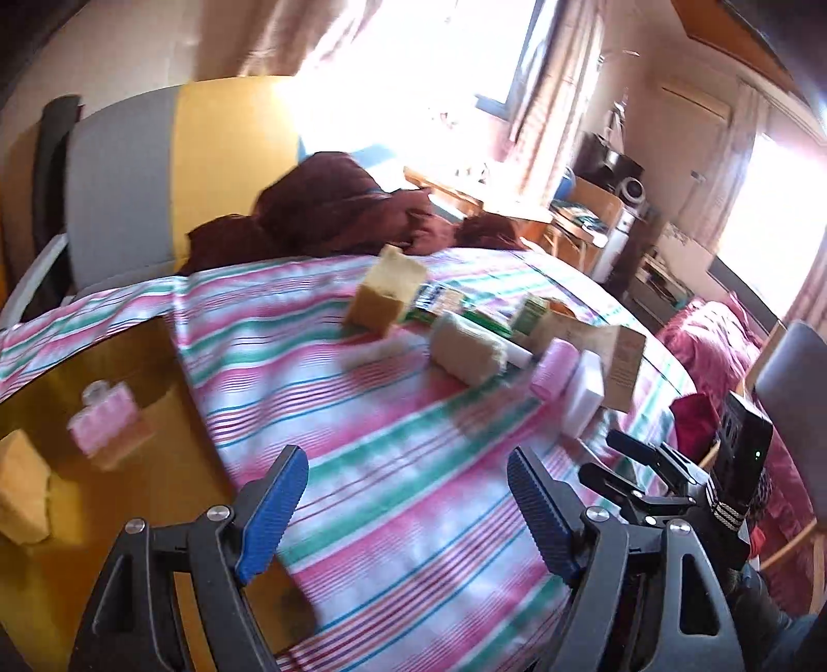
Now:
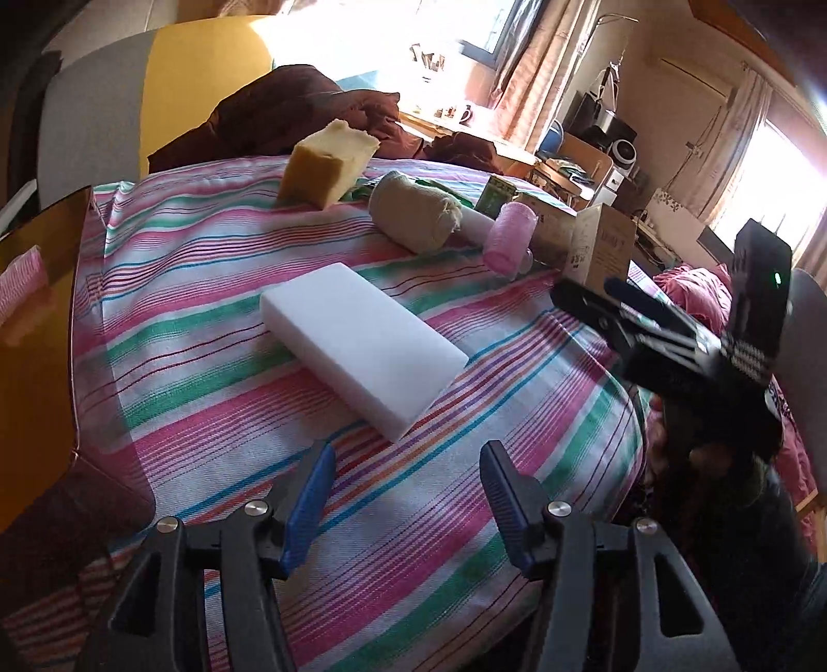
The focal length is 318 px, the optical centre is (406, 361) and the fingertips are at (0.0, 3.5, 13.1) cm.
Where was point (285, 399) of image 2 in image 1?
[400, 534]
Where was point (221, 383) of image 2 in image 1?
[352, 527]
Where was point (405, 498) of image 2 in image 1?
[477, 589]
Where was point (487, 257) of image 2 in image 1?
[531, 387]
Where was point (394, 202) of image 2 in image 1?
[451, 346]
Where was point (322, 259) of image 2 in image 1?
[398, 402]
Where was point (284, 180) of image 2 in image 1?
[349, 311]
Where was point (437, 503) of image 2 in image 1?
[496, 588]
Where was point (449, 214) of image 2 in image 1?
[497, 359]
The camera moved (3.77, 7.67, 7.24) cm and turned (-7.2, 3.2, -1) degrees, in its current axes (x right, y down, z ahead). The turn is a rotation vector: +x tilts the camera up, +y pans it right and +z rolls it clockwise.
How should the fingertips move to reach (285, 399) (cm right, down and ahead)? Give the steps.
Same point in image 1: (400, 534)
Lens distortion: noticeable, but triangulation still works here
With the camera's turn undone = (400, 534) rotated by (7.2, -3.2, 1) degrees = (381, 485)
Shift in x = 381 - 285 = 96 px
Pixels from centre = 381 - 406 = -25 px
Depth = (focal length * move right - pixels from centre * move ahead) / shift = (318 * 3.77 - (-25) * 7.24) / 96 = (1198.86 - (-181)) / 96 = 1379.86 / 96 = 14.4 cm
Right of the camera: about -5.8 cm
Down from the camera: about 1.8 cm
From the fingertips = (right, down, depth) - fingertips = (-5.8, 1.8, 14.4) - (0.0, 3.5, 13.1) = (-5.8, -1.7, 1.3) cm
Would closing now pinch that exact spot? no
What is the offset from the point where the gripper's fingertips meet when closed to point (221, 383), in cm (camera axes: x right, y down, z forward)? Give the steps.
Same point in image 1: (352, 527)
Lens distortion: too large to triangulate
Estimated depth: about 13.2 cm
Right of the camera: about -8.7 cm
Down from the camera: about 1.0 cm
From the fingertips = (right, down, depth) - fingertips = (-8.7, 1.0, 13.2) - (0.0, 3.5, 13.1) = (-8.7, -2.5, 0.1) cm
Would closing now pinch that exact spot? no
